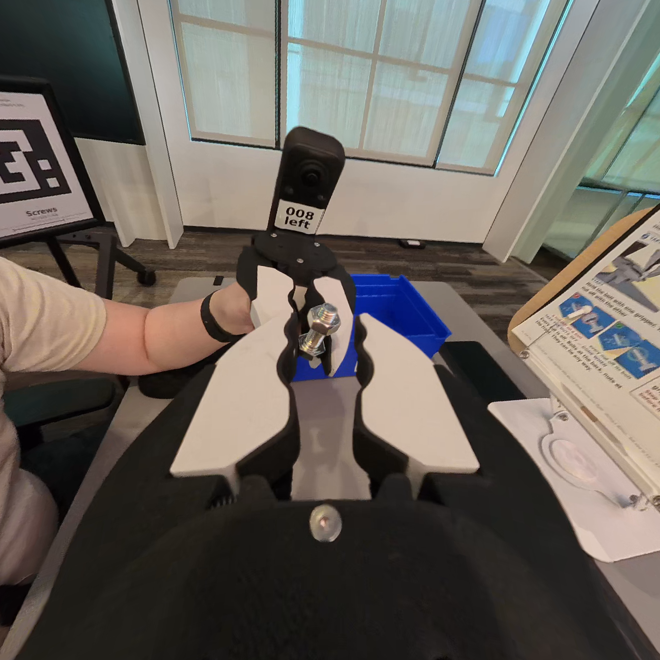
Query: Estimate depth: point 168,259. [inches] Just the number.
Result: 87.1
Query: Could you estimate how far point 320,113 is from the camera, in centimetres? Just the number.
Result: 234.5
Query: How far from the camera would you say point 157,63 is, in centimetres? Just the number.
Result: 195.1
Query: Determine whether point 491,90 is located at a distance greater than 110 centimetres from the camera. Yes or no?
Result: yes
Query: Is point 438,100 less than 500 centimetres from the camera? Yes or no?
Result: yes
